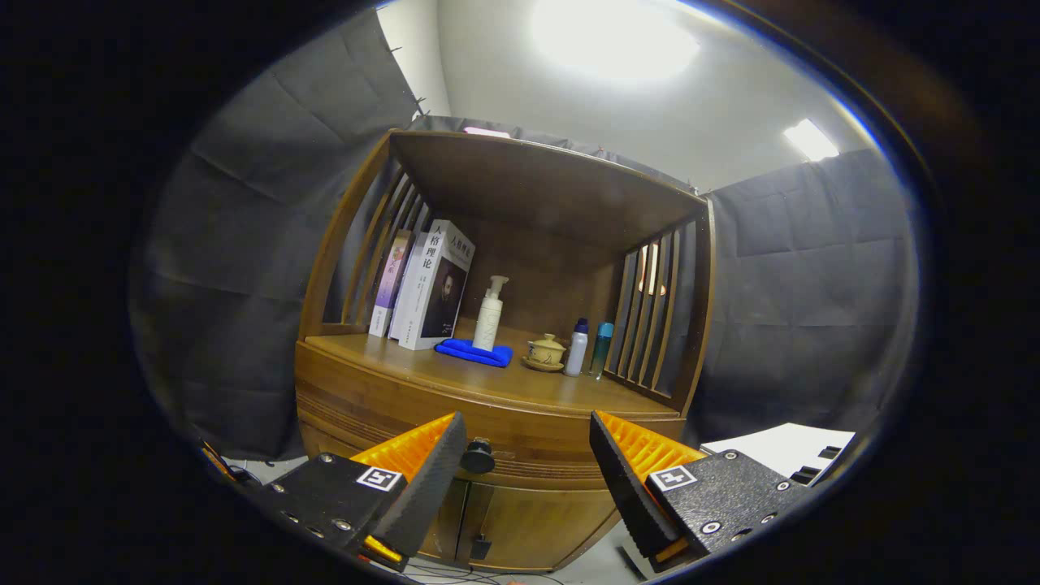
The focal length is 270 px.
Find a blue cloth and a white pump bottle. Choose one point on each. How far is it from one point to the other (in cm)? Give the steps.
Blue cloth: at (474, 352), depth ~ 47.2 cm
White pump bottle: at (488, 315), depth ~ 53.1 cm
Gap across the image ~ 7.6 cm
Depth gap = 53.1 - 47.2 = 5.9 cm
Total distance = sqrt(gap across the image**2 + depth gap**2) = sqrt(7.6**2 + 5.9**2) = 9.6 cm
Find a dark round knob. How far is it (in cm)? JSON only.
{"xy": [478, 457], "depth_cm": 21.6}
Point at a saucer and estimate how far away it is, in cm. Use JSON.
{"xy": [544, 366], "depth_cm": 50.2}
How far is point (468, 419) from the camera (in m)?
0.268
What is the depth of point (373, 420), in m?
0.255
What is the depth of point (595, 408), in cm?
30.5
